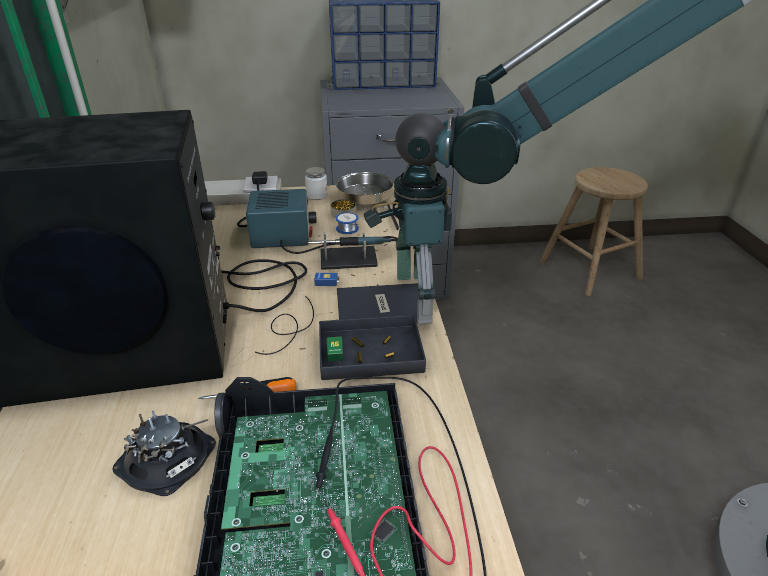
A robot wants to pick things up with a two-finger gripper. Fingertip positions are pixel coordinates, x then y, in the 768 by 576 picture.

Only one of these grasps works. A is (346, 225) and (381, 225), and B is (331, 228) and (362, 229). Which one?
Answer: B

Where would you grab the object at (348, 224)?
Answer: [[332, 227], [361, 226]]

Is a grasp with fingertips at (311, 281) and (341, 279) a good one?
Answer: Yes

